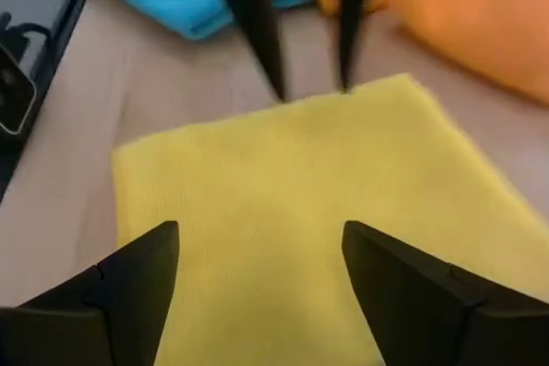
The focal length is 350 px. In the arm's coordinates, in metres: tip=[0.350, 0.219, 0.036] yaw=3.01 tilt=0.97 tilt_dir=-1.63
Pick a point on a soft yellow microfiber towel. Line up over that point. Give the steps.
Soft yellow microfiber towel: at (262, 178)
Going straight down, the gripper lands at: (272, 278)
Error right in the image: about -0.002 m
Error up in the image: about 0.048 m
Image right, in the arm's axes = (cos(yaw), sin(yaw)) = (cos(3.01), sin(3.01)) = (-0.991, 0.131)
Image up, in the arm's axes = (-sin(yaw), cos(yaw)) = (-0.131, -0.991)
Move = error right * image right + error up * image up = -0.002 * (-0.991, 0.131) + 0.048 * (-0.131, -0.991) = (-0.004, -0.048) m
New position = tip + move = (0.350, 0.219) + (-0.004, -0.048) = (0.346, 0.171) m
Distance to move = sqrt((-0.004)^2 + (-0.048)^2) = 0.048 m
Lined up to begin with (within 0.02 m)? 0.048 >= 0.02, so no
